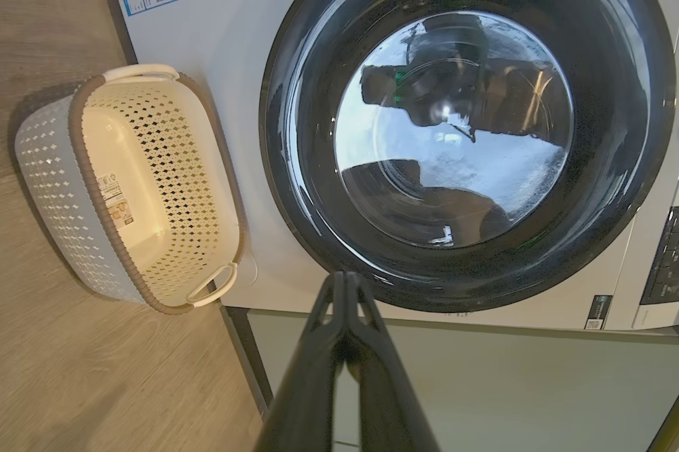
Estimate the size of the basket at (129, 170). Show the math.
Real span ≈ 28.9 cm
Endpoints: (90, 79), (190, 309)
Span in the image = √((190 - 90)² + (309 - 79)²) = 251 px
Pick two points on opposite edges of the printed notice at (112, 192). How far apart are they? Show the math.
Real span ≈ 7.9 cm
Endpoints: (105, 175), (126, 225)
Span in the image = √((126 - 105)² + (225 - 175)²) = 54 px
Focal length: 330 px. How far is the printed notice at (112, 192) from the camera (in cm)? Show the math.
Distance from the camera = focal length × real span / span in the image = 330 × 7.9 / 54 = 48.3 cm
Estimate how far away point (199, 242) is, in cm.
56.8
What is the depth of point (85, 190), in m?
0.327
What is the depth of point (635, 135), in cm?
34.7
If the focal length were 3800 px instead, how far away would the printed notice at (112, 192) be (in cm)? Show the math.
Distance from the camera = focal length × real span / span in the image = 3800 × 7.9 / 54 = 555.9 cm
